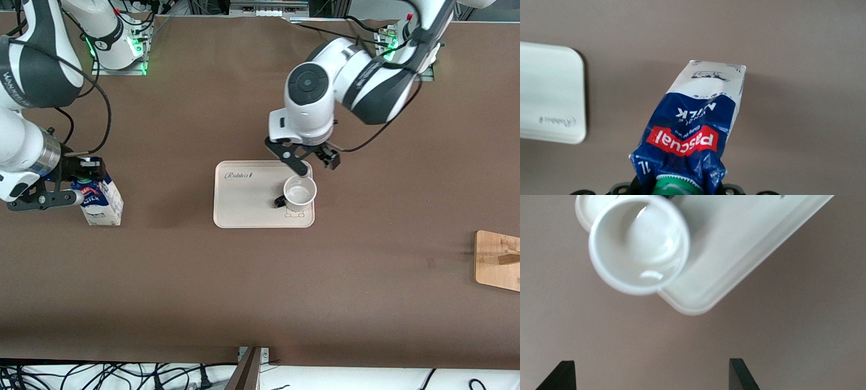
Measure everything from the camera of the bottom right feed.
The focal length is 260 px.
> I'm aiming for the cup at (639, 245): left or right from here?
Left
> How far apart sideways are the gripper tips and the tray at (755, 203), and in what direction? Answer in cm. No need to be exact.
11 centimetres right
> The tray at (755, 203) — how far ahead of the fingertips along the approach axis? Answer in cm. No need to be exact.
Approximately 16 centimetres
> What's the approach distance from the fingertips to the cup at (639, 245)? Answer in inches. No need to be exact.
Approximately 7 inches
